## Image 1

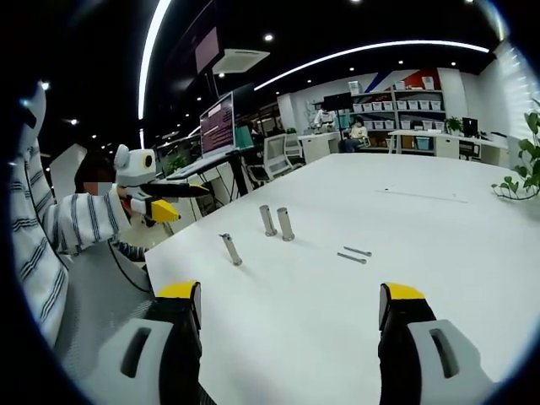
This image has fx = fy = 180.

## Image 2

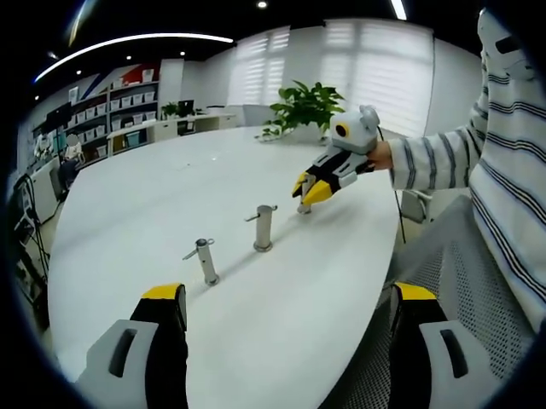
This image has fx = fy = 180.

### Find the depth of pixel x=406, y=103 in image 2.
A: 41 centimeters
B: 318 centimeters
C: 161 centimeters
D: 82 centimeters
C

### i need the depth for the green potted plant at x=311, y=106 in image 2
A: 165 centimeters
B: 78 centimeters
B

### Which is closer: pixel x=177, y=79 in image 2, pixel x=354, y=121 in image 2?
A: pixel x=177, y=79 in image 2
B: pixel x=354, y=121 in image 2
B

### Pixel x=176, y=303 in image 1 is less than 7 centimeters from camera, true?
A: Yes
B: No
B

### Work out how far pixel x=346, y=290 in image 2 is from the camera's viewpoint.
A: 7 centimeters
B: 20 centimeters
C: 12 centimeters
B

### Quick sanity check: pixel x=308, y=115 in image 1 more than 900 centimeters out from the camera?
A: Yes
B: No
B

